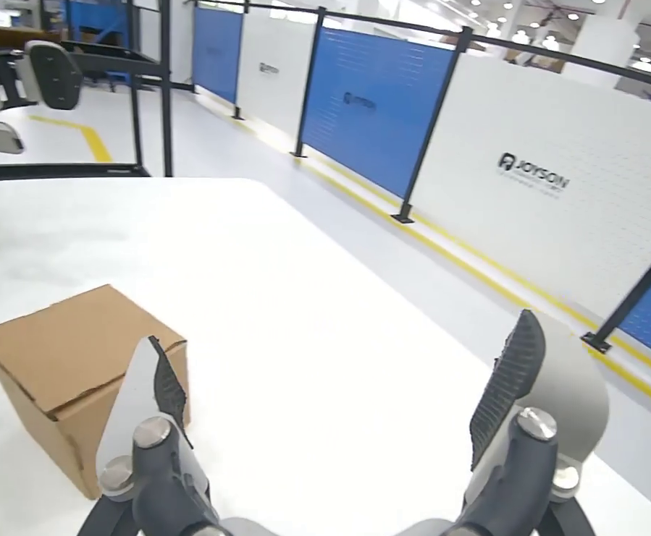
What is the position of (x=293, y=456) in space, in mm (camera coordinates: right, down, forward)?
(-25, 138, 245)

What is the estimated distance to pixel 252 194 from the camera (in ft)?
2.18

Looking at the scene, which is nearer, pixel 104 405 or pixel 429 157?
pixel 104 405

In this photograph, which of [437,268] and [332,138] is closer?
[437,268]

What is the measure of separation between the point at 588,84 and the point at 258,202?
1796 millimetres

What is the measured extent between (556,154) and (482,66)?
684 mm

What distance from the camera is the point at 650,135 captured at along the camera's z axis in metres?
1.41

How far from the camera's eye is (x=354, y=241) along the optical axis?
6.760ft

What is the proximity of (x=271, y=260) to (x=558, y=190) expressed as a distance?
1.84 metres

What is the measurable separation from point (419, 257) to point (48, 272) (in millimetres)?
1885

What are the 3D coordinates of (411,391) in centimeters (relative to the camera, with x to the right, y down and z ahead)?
(7.7, 11.9, 31.7)

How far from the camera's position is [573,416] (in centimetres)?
7.0

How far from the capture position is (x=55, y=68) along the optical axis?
34.2 cm

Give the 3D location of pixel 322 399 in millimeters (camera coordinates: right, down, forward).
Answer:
(-5, 115, 293)

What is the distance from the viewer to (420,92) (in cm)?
235.5

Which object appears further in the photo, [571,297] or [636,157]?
[571,297]

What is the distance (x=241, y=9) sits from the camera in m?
4.19

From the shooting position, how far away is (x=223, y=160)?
8.929 ft

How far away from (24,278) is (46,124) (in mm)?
2967

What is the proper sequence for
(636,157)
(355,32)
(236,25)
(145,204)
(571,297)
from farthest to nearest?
1. (236,25)
2. (355,32)
3. (571,297)
4. (636,157)
5. (145,204)

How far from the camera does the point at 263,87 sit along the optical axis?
3688 millimetres

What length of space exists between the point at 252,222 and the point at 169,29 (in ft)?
1.95

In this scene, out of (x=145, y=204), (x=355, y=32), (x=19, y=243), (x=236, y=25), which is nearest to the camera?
(x=19, y=243)
